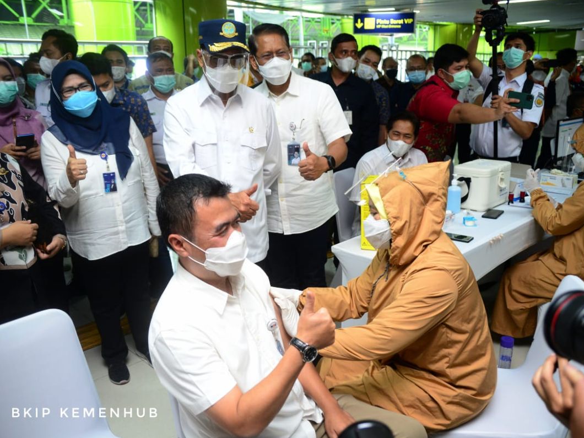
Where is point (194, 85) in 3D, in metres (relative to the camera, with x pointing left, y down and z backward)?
(0.46, -0.63, -2.31)

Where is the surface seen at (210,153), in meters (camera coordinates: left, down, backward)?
(0.38, -0.31, -2.29)

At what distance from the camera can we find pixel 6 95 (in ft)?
8.72

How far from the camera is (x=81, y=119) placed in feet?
7.60

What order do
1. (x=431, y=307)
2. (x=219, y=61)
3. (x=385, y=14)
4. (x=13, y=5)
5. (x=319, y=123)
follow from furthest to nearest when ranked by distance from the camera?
(x=385, y=14), (x=13, y=5), (x=319, y=123), (x=219, y=61), (x=431, y=307)

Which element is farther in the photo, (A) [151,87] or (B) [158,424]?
(A) [151,87]

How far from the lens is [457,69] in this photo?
3.45 m

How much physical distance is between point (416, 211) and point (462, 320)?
366mm

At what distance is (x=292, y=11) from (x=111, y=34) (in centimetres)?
569

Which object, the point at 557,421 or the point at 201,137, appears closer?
the point at 557,421

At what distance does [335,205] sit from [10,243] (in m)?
1.67

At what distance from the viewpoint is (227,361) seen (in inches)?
50.8

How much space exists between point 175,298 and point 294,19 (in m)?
11.6

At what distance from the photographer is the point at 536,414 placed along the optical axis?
162 cm

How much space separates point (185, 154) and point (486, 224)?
1717 millimetres

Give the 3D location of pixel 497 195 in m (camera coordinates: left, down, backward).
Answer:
(-1.31, -0.15, -3.06)

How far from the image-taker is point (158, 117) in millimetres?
3419

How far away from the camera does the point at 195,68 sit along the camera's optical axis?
6019 mm

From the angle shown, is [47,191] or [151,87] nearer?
[47,191]

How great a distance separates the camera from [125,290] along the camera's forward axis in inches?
104

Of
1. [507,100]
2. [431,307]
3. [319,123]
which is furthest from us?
[507,100]

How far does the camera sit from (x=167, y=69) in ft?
11.5

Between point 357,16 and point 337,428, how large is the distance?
9664 millimetres
